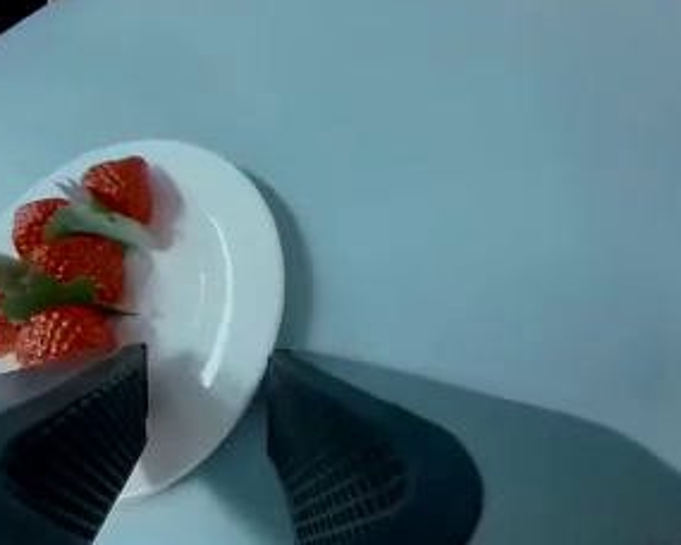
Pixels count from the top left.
Input: Between the surface at x=505, y=22 and the plate at x=206, y=254, how far is it? Answer in cm. Roughly is fine. Return JSON.
Output: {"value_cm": 23}
Input: Between the surface at x=209, y=185 and the table at x=512, y=182, how far is it? Answer in cm. Roughly is fine. Return JSON.
Output: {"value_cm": 13}
Input: Between the surface at x=314, y=299 and the surface at x=185, y=472, how far is it? Answer in cm. Roughly is fine. Return JSON.
Output: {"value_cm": 7}
